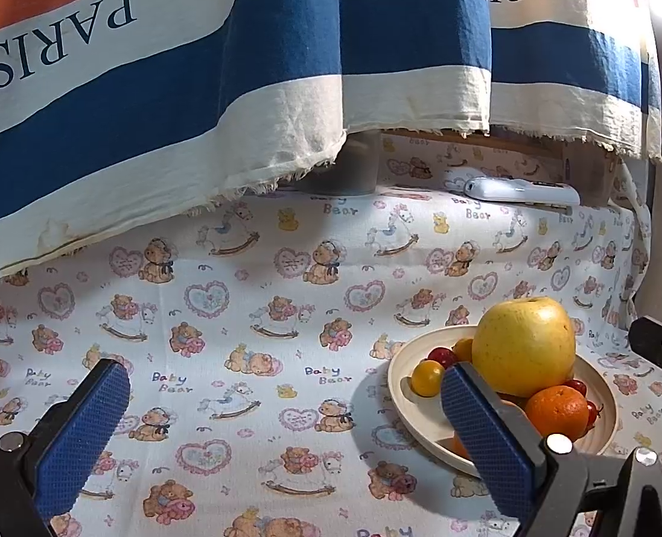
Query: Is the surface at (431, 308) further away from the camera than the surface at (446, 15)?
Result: Yes.
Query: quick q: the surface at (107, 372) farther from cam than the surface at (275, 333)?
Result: No.
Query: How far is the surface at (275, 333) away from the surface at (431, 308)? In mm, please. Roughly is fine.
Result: Going straight from the surface at (275, 333) to the surface at (431, 308) covers 152 mm.
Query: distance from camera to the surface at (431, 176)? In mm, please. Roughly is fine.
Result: Relative to the camera, the surface at (431, 176) sits at a depth of 406 mm.
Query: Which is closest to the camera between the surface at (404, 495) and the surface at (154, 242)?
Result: Of the surface at (404, 495) and the surface at (154, 242), the one in front from the camera's view is the surface at (404, 495).
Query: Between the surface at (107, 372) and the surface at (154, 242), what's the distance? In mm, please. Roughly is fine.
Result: Measured in 3D, the distance from the surface at (107, 372) to the surface at (154, 242) is 191 mm.
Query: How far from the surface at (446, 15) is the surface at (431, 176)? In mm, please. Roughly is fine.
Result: Taking depth into account, the surface at (431, 176) and the surface at (446, 15) are 213 mm apart.
